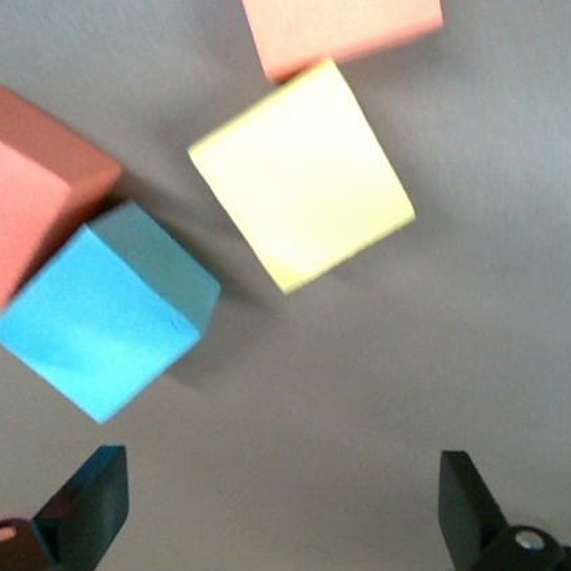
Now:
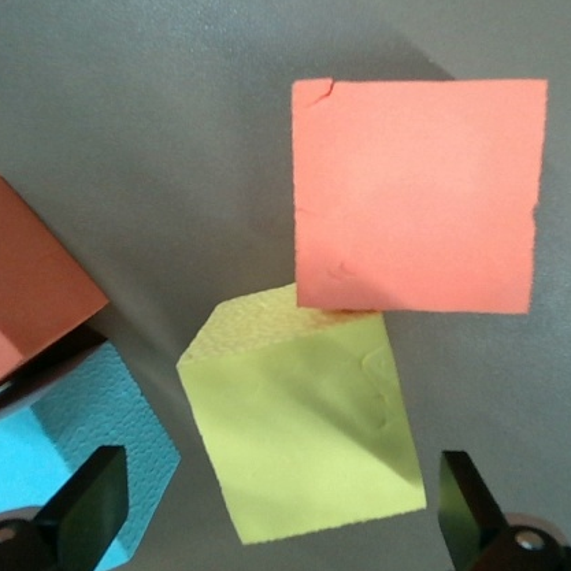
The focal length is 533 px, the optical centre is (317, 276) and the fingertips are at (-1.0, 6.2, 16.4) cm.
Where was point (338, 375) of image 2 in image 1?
[316, 120]
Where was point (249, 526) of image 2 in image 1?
[283, 268]
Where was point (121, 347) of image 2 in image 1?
[143, 203]
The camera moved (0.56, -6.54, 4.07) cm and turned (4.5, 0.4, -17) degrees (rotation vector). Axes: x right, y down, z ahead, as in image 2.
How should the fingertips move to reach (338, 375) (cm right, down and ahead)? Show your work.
In image 1: (316, 120)
Lens distortion: small
Without the rotation = (316, 120) rotated by (-4.5, -0.4, 17) degrees = (351, 170)
Disparity in y = 170 - 375 = -205 px
Pixels from centre = 170 - 276 = -106 px
Depth = (focal length * move down - pixels from centre * move ahead) / disparity = (533 * (-6.54) - (-106) * 4.07) / (-205) = (-3485.82 - (-431.42)) / (-205) = -3054.4 / (-205) = 14.9 cm
Right of the camera = (x - centre x) * depth / focal length = (338 - 317) * 14.9 / 533 = 0.6 cm
Down from the camera = (y - centre y) * depth / focal length = (375 - 276) * 14.9 / 533 = 2.8 cm
From the fingertips = (right, down, depth) - fingertips = (0.6, 2.8, 14.9) - (-1.0, 6.2, 16.4) = (1.6, -3.4, -1.5) cm
Would closing now pinch that exact spot? no
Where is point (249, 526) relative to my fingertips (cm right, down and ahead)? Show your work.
In image 1: (283, 268)
Lens distortion: small
Without the rotation = (283, 268) rotated by (-4.5, -0.4, 17) degrees = (277, 299)
Disparity in y = 299 - 526 = -227 px
Pixels from centre = 299 - 276 = 23 px
Depth = (focal length * move down - pixels from centre * move ahead) / disparity = (533 * (-6.54) - 23 * 4.07) / (-227) = (-3485.82 - 93.61) / (-227) = -3579.43 / (-227) = 15.8 cm
Right of the camera = (x - centre x) * depth / focal length = (249 - 317) * 15.8 / 533 = -2.0 cm
Down from the camera = (y - centre y) * depth / focal length = (526 - 276) * 15.8 / 533 = 7.4 cm
From the fingertips = (right, down, depth) - fingertips = (-2.0, 7.4, 15.8) - (-1.0, 6.2, 16.4) = (-1.0, 1.2, -0.6) cm
Would closing now pinch that exact spot? maybe
